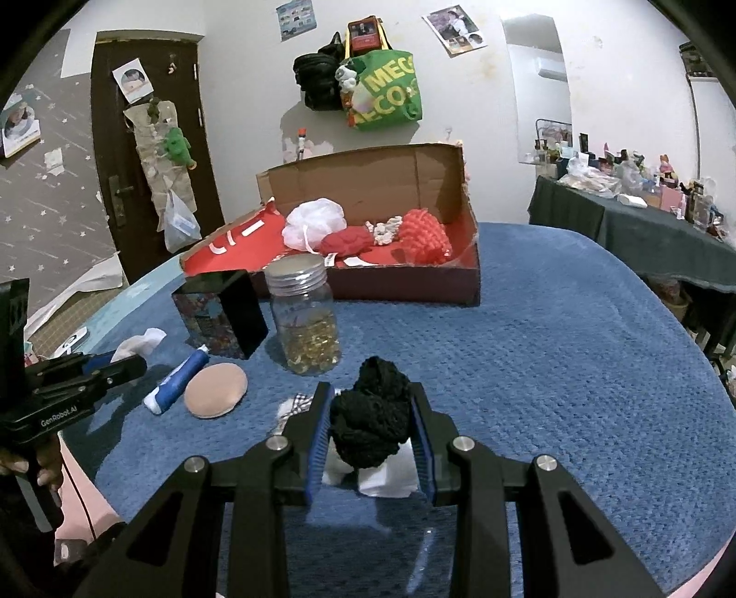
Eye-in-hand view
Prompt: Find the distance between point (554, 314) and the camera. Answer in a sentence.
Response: Seen from the camera, point (554, 314) lies at a depth of 8.5in.

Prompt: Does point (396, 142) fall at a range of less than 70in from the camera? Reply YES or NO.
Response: YES.

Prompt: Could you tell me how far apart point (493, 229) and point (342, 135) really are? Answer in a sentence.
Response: Going straight from point (493, 229) to point (342, 135) covers 44.2in.

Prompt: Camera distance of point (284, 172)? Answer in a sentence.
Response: Looking through the camera, point (284, 172) is about 18.2in away.

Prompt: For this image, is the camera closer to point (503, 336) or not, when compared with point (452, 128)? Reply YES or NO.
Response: YES.

